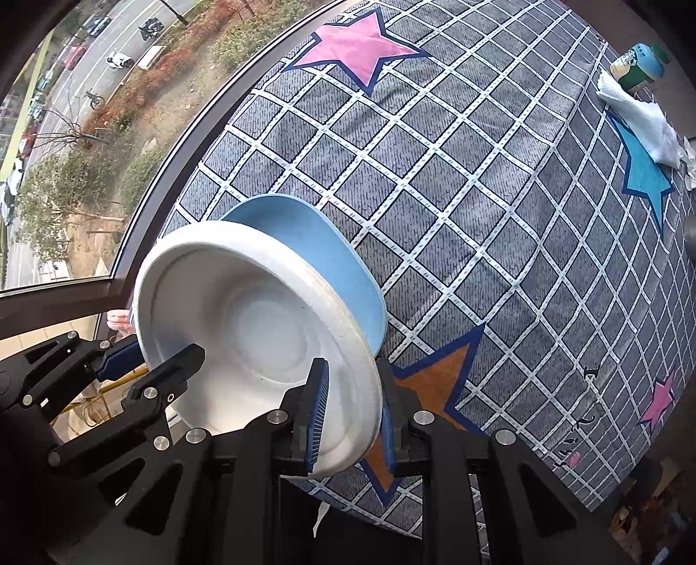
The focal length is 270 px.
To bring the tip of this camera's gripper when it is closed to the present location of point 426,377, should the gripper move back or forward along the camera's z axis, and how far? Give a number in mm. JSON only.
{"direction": "forward", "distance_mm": 45}

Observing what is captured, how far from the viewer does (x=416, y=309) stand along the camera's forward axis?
17.0 centimetres

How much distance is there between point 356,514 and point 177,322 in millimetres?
225

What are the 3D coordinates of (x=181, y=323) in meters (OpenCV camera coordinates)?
(-0.103, 0.016, 0.140)

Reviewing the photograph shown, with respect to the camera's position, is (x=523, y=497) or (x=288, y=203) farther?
(x=288, y=203)

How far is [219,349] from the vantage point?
0.156 m

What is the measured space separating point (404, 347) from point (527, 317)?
0.306ft

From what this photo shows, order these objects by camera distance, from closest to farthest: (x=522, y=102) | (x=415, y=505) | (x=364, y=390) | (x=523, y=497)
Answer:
(x=523, y=497) → (x=364, y=390) → (x=522, y=102) → (x=415, y=505)

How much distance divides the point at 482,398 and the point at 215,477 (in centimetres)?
18.2

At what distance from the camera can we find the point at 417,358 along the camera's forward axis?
0.174 meters

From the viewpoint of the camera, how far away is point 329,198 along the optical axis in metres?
0.170

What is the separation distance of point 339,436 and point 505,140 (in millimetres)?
221

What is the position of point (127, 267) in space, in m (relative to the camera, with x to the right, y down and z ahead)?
(-0.713, -0.093, 0.634)

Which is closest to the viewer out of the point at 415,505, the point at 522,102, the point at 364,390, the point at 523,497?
the point at 523,497

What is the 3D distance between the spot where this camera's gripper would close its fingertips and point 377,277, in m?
0.066

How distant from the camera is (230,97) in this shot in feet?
1.698

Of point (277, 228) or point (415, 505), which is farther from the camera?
point (415, 505)

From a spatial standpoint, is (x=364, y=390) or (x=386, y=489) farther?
(x=386, y=489)

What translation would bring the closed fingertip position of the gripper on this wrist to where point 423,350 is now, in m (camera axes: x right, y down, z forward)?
(0.047, -0.001, 0.044)

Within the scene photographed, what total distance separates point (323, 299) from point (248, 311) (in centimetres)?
8.5

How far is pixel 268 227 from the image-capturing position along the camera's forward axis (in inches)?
6.37

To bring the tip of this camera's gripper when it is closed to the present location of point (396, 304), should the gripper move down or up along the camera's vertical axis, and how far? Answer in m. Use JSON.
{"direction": "up", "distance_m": 0.032}

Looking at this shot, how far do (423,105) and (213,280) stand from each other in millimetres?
185

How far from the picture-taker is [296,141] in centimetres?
16.6

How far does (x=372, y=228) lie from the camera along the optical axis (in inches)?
6.67

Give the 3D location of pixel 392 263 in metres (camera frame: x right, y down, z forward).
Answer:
(0.026, -0.021, 0.170)

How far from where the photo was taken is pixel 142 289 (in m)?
0.115
